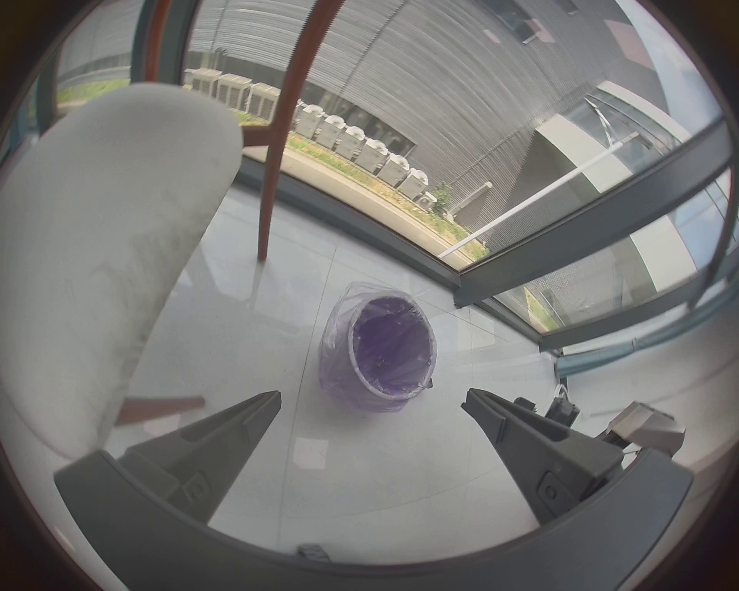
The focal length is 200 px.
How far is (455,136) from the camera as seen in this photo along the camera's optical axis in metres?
0.438

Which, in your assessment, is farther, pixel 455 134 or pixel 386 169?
pixel 386 169

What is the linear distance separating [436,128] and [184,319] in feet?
2.690

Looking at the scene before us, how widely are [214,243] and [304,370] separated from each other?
0.442m

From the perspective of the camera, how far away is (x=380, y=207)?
2.359ft

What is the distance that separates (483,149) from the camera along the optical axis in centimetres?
45.0

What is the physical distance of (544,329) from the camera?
1468 mm

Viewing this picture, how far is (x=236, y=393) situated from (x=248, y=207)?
1.806 ft

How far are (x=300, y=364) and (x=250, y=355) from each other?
0.130m

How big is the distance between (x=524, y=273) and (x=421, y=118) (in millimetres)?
666

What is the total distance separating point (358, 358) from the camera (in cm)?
51.0

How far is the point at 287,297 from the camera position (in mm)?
548

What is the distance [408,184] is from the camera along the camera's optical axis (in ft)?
2.004

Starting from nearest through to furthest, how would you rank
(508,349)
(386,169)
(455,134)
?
(455,134)
(386,169)
(508,349)

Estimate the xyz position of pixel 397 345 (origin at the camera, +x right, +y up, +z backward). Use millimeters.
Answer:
(70, -123, -488)

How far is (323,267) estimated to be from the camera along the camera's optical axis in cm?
64.2

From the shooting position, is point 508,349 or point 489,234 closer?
point 489,234

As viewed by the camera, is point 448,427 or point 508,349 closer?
point 448,427

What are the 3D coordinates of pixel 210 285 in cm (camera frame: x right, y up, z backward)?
(-41.4, 2.8, -44.2)

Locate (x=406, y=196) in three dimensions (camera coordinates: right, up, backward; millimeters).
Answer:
(133, 351, -656)

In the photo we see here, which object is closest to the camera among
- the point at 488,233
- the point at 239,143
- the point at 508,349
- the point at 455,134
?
the point at 239,143

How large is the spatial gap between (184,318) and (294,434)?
0.401m

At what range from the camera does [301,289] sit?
1.898 feet
